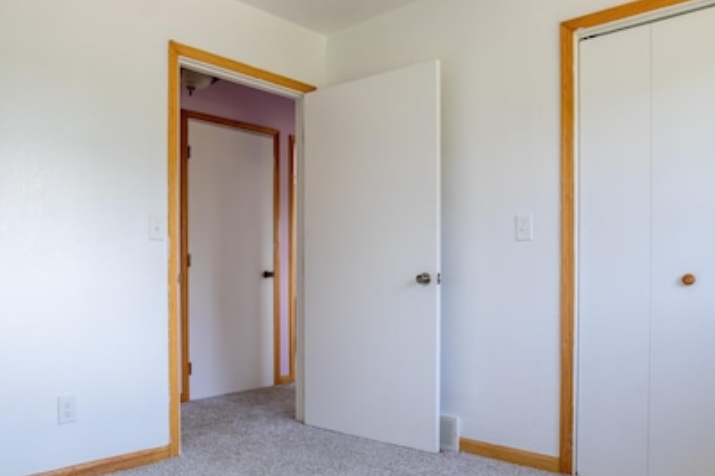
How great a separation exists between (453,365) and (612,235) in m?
0.97

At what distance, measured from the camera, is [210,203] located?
4.28m

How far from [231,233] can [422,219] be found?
6.23ft

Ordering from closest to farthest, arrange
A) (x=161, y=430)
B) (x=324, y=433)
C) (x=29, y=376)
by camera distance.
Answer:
1. (x=29, y=376)
2. (x=161, y=430)
3. (x=324, y=433)

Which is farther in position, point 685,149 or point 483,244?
point 483,244

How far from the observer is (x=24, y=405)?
2.28 meters

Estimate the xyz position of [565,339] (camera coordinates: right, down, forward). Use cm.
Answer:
(90, 44, 263)

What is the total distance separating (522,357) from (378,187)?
1116 mm

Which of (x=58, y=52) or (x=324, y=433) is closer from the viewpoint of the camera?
(x=58, y=52)

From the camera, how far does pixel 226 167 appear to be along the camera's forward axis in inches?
173

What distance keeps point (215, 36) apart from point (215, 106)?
1.28 m

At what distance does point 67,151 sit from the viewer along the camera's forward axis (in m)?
2.48

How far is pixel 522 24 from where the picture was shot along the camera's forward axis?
2.86m

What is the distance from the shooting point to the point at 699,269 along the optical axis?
2.33 meters

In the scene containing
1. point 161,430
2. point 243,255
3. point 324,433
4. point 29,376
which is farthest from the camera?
point 243,255

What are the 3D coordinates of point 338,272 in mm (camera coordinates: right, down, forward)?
(-108, 198, 3322)

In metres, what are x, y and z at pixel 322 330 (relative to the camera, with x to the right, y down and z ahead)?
(-0.20, 0.53, 3.38)

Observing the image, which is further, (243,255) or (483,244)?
(243,255)

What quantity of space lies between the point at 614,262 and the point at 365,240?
4.00ft

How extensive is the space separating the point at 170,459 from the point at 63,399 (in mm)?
597

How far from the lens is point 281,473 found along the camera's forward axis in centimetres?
253

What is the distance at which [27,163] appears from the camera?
236 cm

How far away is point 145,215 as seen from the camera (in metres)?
2.73
